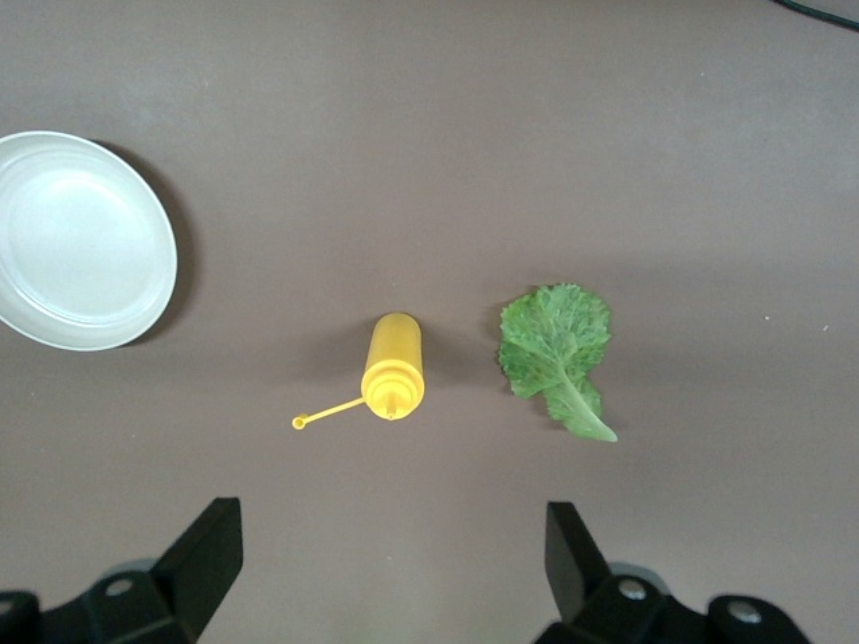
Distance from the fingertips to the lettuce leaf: 37 cm.
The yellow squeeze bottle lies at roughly 37 cm from the camera.
